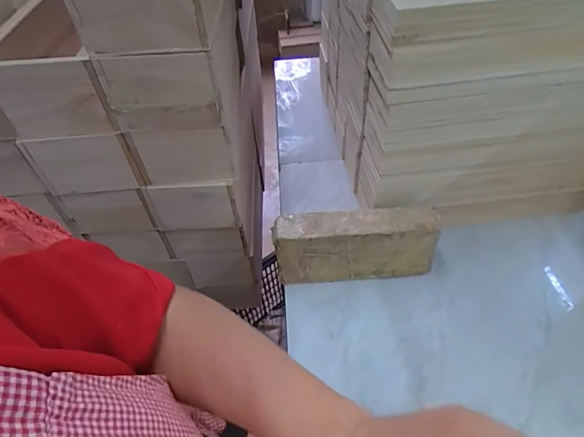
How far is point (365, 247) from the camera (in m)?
0.503
